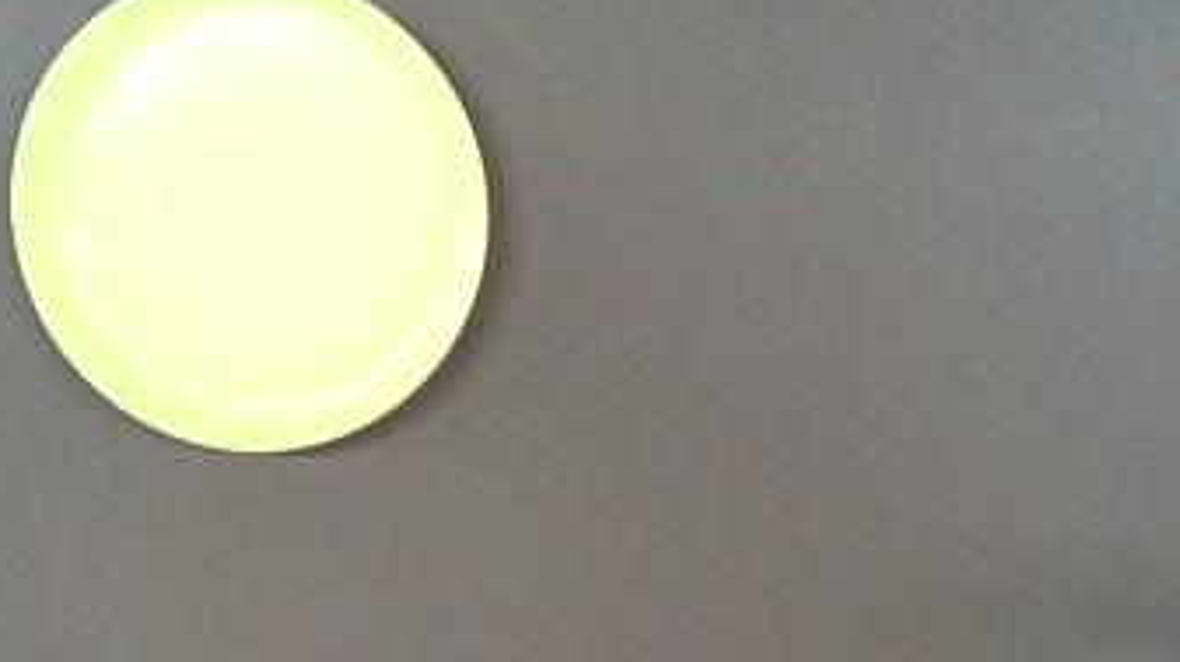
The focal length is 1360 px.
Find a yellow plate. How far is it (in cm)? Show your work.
Pixel: (250, 208)
Opposite edges: (12, 210), (488, 210)
Size in the image = 488 - 12 = 476 px
Physical size ≈ 18.5 cm
Distance = focal length × physical size / size in the image = 1360 × 18.5 / 476 = 52.9 cm
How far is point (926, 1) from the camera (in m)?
0.521
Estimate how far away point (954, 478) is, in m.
0.557
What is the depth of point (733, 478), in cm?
55.8
